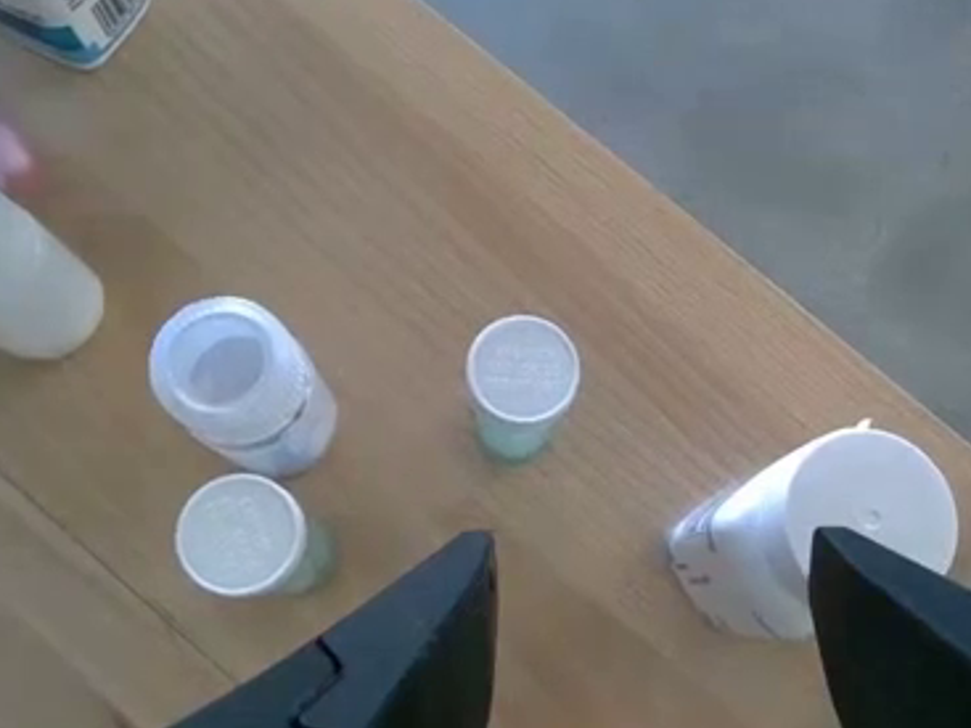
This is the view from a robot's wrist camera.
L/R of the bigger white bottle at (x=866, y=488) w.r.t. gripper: right
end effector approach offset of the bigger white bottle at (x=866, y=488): 2.7 inches
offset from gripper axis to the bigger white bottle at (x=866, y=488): right: 1.9 inches, then down: 0.9 inches
